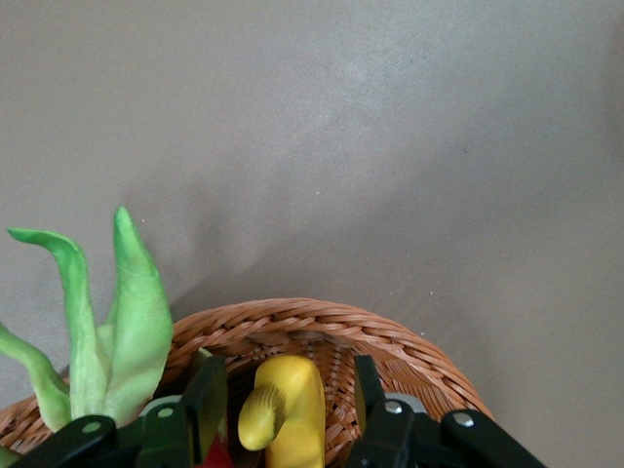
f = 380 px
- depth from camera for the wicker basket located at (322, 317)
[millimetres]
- About 189 mm.
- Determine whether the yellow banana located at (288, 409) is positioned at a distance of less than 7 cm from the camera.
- No.
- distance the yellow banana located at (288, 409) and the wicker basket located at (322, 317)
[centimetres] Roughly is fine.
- About 5 cm.
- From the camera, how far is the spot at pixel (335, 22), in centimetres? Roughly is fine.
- About 24 cm.
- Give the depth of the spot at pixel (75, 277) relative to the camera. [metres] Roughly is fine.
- About 0.15 m.
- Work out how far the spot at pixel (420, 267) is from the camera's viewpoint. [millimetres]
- About 260 mm.
